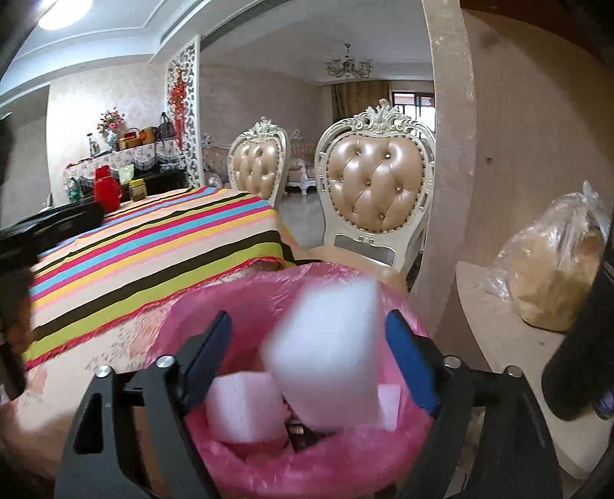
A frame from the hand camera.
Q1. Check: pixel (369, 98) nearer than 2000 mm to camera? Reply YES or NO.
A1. NO.

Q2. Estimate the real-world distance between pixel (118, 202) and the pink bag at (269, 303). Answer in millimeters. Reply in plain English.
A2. They're about 1119 mm apart.

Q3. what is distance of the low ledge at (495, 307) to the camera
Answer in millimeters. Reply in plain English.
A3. I'd say 182 mm.

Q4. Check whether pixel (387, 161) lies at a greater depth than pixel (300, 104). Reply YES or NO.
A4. NO.

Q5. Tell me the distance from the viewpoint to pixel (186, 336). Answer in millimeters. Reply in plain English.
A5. Around 191 mm.

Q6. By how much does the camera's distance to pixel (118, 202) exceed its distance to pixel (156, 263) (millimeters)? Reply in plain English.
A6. Looks like 512 mm.

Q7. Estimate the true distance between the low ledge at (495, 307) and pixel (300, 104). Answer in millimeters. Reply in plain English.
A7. That's roughly 5493 mm.

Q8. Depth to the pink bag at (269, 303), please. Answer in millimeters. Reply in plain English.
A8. 253 mm or so.

